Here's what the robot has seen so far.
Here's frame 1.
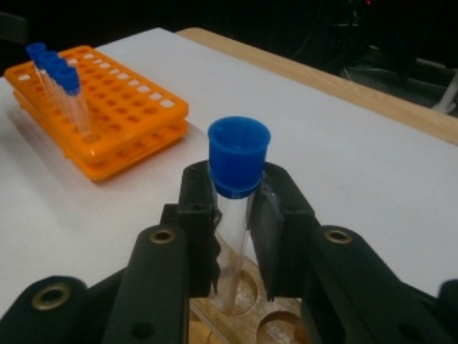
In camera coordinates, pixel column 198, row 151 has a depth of 34.4 cm.
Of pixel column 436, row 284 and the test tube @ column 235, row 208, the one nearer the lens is the test tube @ column 235, row 208.
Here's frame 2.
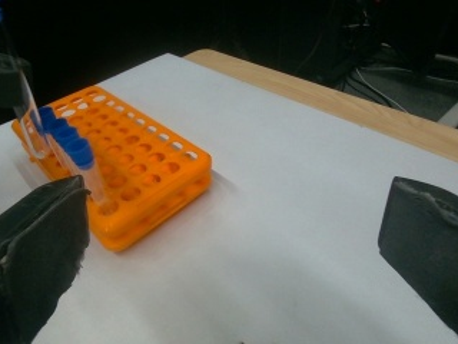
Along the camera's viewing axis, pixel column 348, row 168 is 34.8 cm out.
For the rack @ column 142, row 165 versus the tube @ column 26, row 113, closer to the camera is the tube.
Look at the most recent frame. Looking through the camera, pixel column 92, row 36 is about 106.4 cm away.
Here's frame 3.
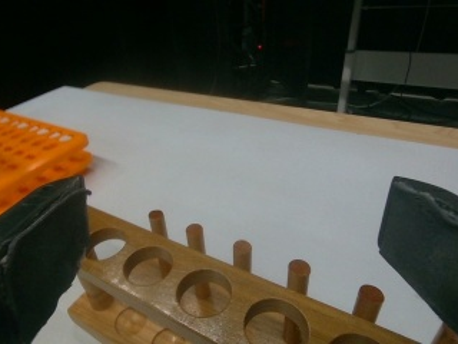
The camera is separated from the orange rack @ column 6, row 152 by 31.9 cm.
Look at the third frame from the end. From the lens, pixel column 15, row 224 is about 26.1 cm away.
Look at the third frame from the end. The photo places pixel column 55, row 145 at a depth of 34.3 cm.
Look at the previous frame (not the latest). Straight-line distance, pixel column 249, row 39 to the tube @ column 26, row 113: 150.4 cm.
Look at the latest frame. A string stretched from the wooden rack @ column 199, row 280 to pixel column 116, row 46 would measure 167.7 cm.
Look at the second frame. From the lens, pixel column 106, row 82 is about 53.1 cm away.
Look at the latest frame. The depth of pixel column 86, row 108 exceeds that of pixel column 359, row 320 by 42.0 cm.
